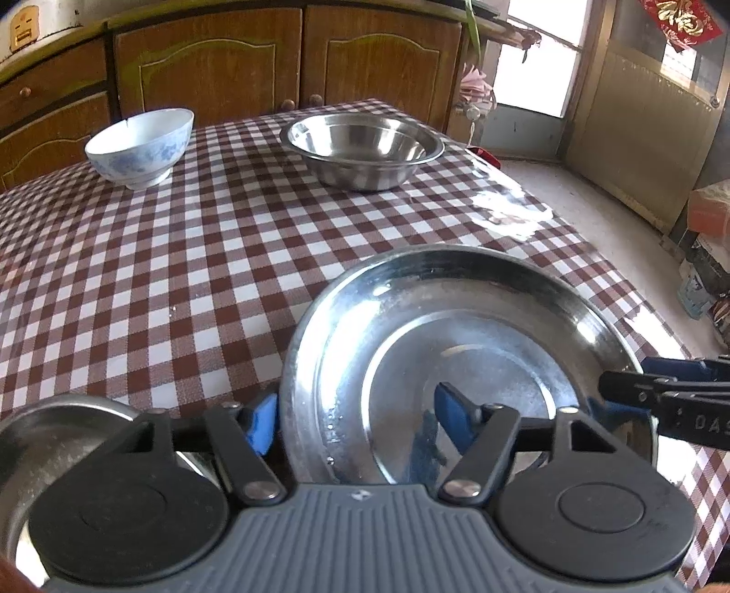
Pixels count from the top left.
**Question:** How much distance separates the camera from the spot at <585, 185>? Measure in m. Answer in JSON.
**Answer:** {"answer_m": 1.652}

**Question:** Along the viewing direction, how far away is the spot at <314, 447>? Measure in m. Answer in JSON.
**Answer:** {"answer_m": 0.128}

**Question:** how far is the spot at <314, 447> from the spot at <380, 417> in real life
Measure in m. Answer in JSON.
**Answer:** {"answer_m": 0.045}

**Question:** does the spot at <414, 387> exceed 0.3 metres in distance from the camera
Answer in JSON.
**Answer:** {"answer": false}

**Question:** Which has the larger distance to the camera, the spot at <346, 245> or the spot at <588, 319>? Answer in JSON.
**Answer:** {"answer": "spot at <346, 245>"}

